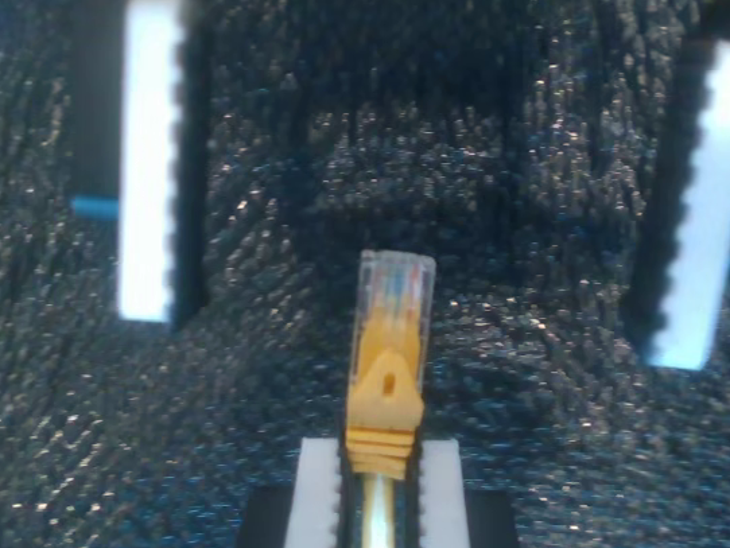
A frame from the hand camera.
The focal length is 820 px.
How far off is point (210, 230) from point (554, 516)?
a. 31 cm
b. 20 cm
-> b
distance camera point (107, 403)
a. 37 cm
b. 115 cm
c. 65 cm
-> a
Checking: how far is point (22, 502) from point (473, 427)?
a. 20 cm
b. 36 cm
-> a
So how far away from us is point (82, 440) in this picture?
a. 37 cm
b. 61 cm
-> a
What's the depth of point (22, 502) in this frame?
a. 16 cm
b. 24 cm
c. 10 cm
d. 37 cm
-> d
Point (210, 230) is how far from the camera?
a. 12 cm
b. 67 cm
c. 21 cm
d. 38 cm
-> d
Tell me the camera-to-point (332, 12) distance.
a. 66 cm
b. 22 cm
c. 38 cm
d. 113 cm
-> c
